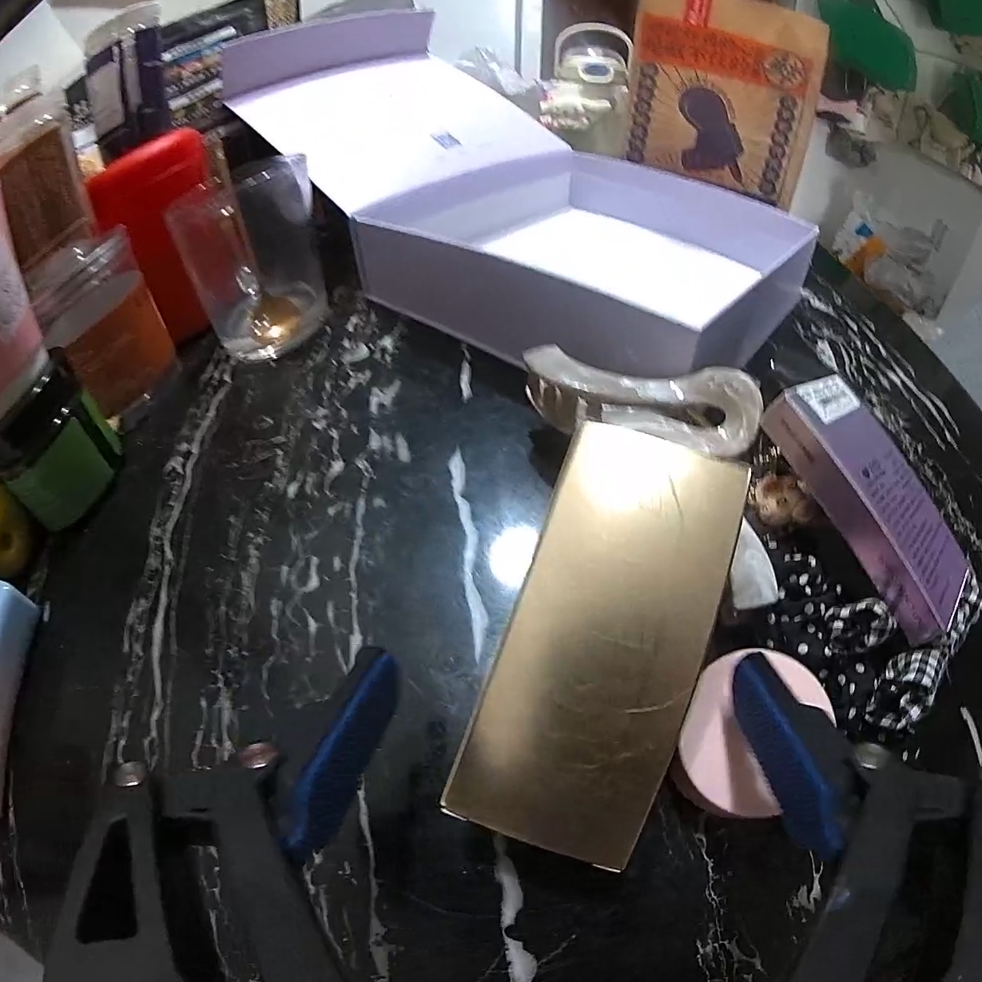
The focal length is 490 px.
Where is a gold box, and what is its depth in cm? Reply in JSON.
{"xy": [568, 746], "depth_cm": 9.7}
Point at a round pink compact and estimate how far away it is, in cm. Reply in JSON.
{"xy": [719, 775], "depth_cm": 11.1}
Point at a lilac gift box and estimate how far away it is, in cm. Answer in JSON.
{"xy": [510, 241], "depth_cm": 32.3}
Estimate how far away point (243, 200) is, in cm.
15.9
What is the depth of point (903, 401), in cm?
24.6
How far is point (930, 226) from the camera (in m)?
1.39
